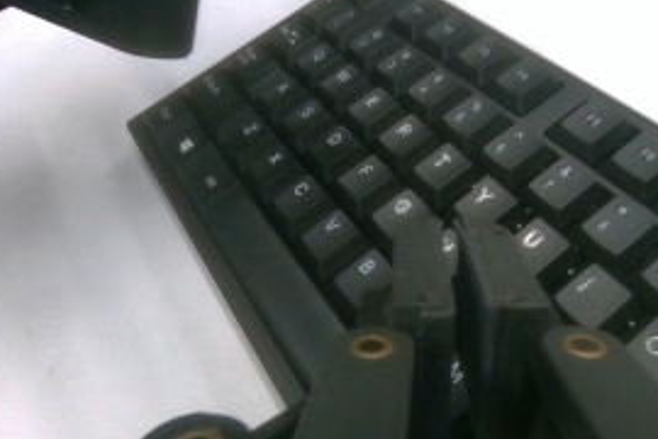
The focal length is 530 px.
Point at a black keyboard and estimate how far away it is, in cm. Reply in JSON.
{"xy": [381, 118], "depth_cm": 17.4}
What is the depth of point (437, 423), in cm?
7.5
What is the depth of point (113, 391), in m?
0.162
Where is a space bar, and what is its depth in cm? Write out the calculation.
Location: (300, 320)
Edges: (251, 302), (301, 267)
Apparent size = √((301 - 251)² + (302 - 267)²) = 61 px
Real size ≈ 1.7 cm
Depth = focal length × real size / apparent size = 530 × 1.7 / 61 = 14.8 cm
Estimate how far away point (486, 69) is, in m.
0.174
